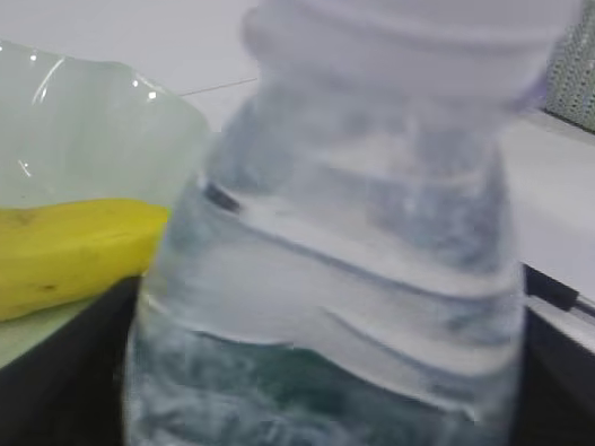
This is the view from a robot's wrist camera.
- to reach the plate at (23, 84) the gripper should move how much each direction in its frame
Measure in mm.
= left: 138, then up: 12, then forward: 171
